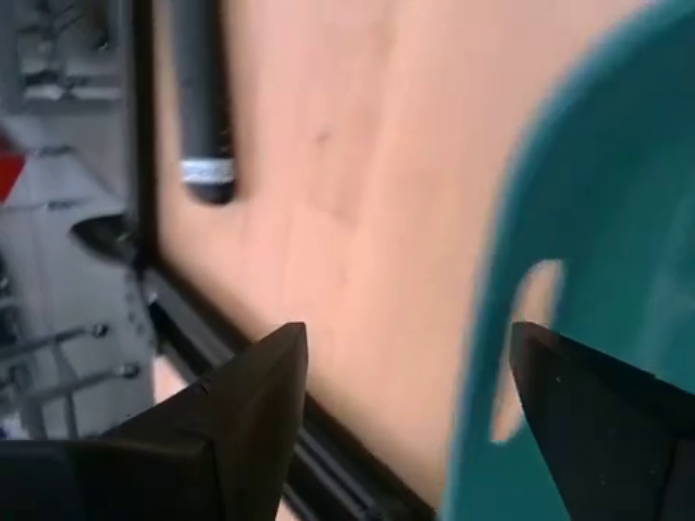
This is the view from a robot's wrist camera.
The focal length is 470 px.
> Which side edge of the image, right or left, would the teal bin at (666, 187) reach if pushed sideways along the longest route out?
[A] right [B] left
B
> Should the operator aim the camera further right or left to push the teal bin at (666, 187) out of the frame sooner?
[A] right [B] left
B
